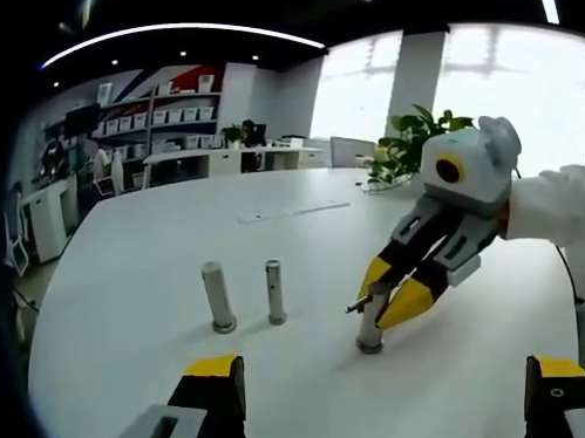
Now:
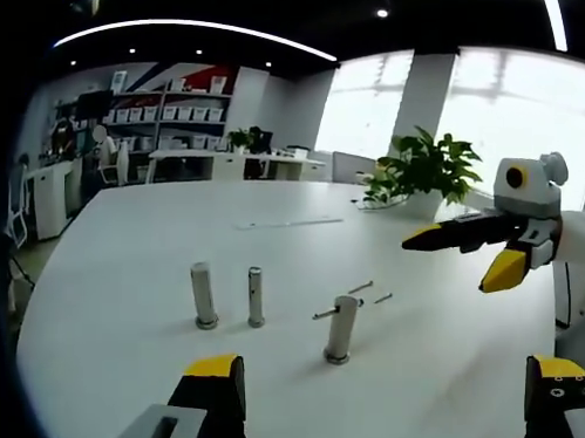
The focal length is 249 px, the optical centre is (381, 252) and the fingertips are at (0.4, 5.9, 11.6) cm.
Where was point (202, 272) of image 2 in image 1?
[214, 272]
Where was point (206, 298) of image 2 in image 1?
[222, 299]
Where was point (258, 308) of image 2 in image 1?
[279, 304]
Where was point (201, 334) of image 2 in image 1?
[218, 338]
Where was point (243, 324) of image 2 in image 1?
[263, 323]
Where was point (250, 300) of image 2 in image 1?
[269, 296]
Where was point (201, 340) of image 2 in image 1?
[219, 344]
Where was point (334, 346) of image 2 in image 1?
[367, 335]
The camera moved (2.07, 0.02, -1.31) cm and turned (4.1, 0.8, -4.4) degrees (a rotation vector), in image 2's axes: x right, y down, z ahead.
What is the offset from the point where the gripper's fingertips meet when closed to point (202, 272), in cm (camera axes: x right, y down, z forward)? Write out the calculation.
Match in image 1: (214, 272)
Lens distortion: too large to triangulate
Depth by eye ≈ 18.0 cm
Right of the camera ≈ -16.0 cm
Down from the camera ≈ 1.8 cm
From the fingertips = (right, down, depth) − fingertips = (-16.0, 1.8, 18.0) − (0.4, 5.9, 11.6) = (-16.4, -4.1, 6.4) cm
Between the fingers? no
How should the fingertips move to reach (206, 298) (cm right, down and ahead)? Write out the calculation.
Match in image 1: (222, 299)
Lens distortion: too large to triangulate
Depth by eye ≈ 19.0 cm
Right of the camera ≈ -16.5 cm
Down from the camera ≈ 4.3 cm
From the fingertips = (right, down, depth) − fingertips = (-16.5, 4.3, 19.0) − (0.4, 5.9, 11.6) = (-16.9, -1.6, 7.4) cm
Between the fingers? no
